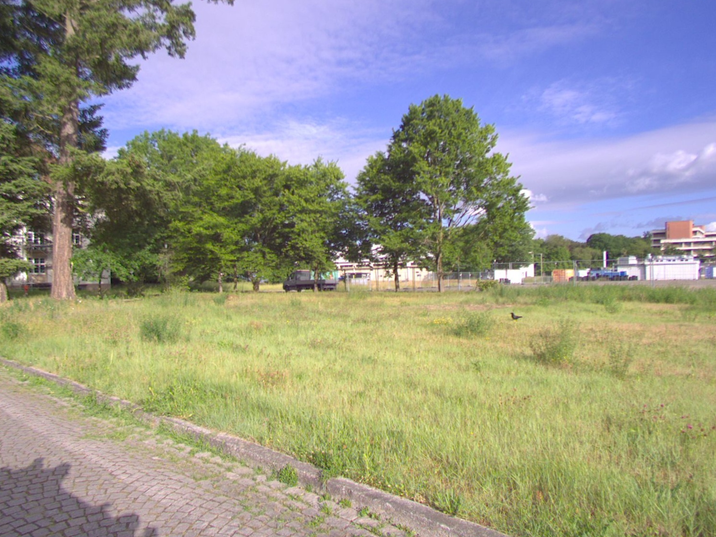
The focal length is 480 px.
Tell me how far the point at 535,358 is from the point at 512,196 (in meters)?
19.1

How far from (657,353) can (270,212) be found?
31928 mm

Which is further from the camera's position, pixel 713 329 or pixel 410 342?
pixel 713 329

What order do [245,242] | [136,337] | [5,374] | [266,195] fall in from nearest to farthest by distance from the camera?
[5,374]
[136,337]
[266,195]
[245,242]

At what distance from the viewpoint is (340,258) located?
35.3 m

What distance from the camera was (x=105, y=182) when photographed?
713 inches

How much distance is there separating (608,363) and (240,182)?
30.6 meters

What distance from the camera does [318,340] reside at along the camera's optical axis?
31.8 feet

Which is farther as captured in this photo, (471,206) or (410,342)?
(471,206)

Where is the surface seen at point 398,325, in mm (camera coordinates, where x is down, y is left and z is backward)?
(1510, -1082, -13096)

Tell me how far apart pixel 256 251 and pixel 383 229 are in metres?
12.6

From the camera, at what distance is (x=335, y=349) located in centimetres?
914

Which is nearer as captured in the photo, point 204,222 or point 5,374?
point 5,374

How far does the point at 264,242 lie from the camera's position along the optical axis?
125 ft

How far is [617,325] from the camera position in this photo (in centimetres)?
1249

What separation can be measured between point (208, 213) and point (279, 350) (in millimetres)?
28689

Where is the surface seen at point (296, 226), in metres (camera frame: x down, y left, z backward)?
(-3.25, 4.85, -37.52)

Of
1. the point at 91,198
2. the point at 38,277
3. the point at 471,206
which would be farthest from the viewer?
the point at 38,277

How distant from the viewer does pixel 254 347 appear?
30.1 ft

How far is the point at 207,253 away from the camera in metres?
34.1

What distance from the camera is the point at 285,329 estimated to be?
11781 millimetres

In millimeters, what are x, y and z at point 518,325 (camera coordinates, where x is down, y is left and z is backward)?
(1481, -4214, -13083)

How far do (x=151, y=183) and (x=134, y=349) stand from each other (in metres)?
15.9
